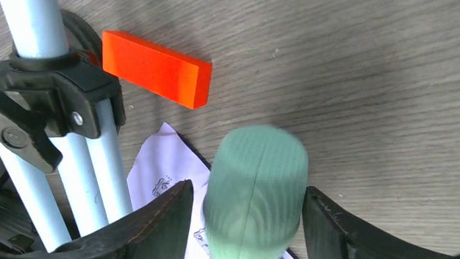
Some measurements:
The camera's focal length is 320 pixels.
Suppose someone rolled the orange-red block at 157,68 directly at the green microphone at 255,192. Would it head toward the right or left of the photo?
right
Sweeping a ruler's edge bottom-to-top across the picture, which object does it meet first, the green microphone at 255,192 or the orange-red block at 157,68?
the green microphone
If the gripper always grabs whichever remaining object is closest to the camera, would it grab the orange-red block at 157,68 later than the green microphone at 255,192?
yes
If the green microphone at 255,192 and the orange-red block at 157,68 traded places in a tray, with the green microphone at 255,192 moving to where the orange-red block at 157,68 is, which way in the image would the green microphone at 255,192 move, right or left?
left
